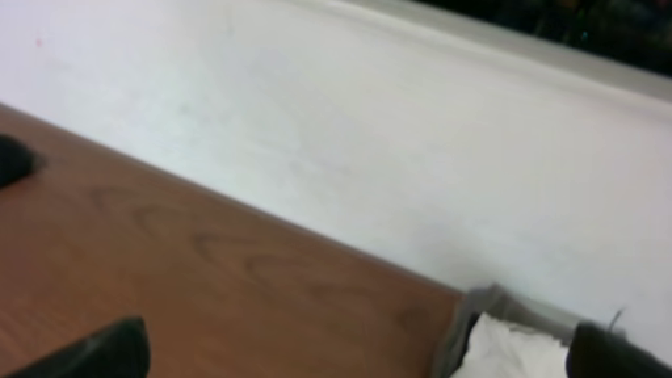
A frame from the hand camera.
The distance between the lens and the plain white wall @ (336, 135) is 591 millimetres.
Along the camera's viewing axis, point (397, 282) is 661 millimetres out.
The photo places point (179, 40) at a depth of 603 millimetres.
Relative to point (469, 147), point (429, 246) is further back by 112 millimetres.
Point (469, 147) and the plain white wall @ (336, 135) sit about 179 millimetres from each other.
The z-distance from the camera to point (1, 364) is 496 millimetres.
Straight-line distance, point (1, 364) to point (467, 226): 591 millimetres.
The estimated depth of point (467, 226) from the camera is 590 millimetres.
